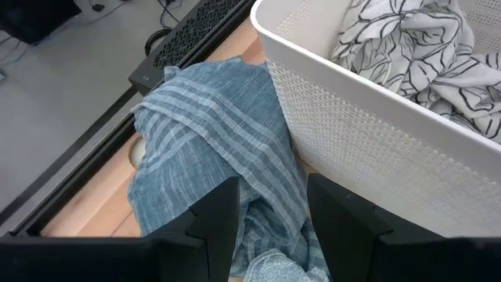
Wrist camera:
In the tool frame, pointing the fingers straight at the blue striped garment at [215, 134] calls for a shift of 46 millimetres left and 20 millimetres down.
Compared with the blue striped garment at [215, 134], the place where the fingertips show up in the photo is lower.
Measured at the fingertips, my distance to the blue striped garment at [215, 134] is 147 millimetres.
